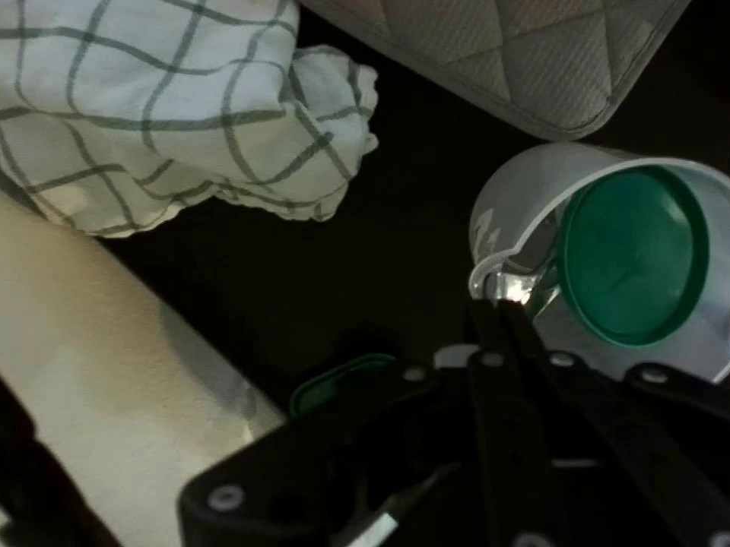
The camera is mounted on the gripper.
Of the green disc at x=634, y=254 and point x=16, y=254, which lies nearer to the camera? That's the green disc at x=634, y=254.
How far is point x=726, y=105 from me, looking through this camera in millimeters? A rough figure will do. Point x=726, y=105 sits about 326 mm away.
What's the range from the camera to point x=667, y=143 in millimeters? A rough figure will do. Approximately 335 mm.
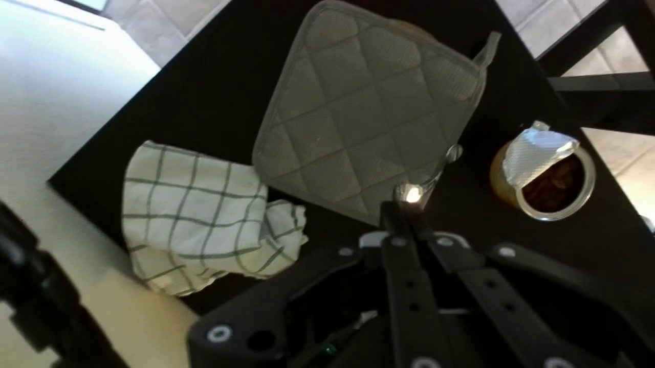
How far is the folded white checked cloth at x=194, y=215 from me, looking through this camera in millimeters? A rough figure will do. The folded white checked cloth at x=194, y=215 sits about 393 mm away.
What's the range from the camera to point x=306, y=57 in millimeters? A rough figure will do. Approximately 390 mm.
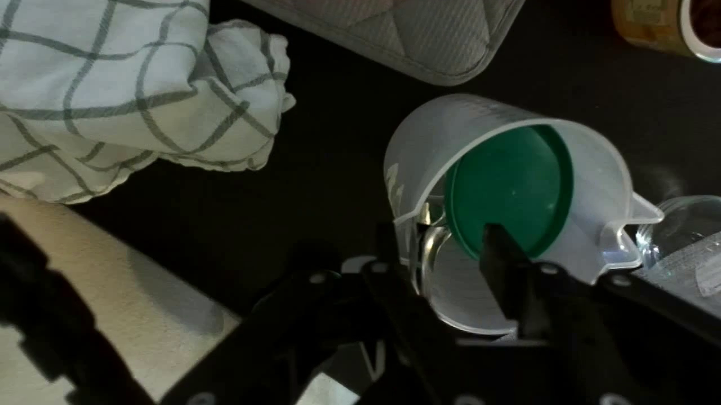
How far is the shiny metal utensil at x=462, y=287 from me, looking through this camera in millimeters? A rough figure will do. The shiny metal utensil at x=462, y=287 sits about 269 mm away.
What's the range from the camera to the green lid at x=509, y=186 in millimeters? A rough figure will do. Approximately 239 mm.
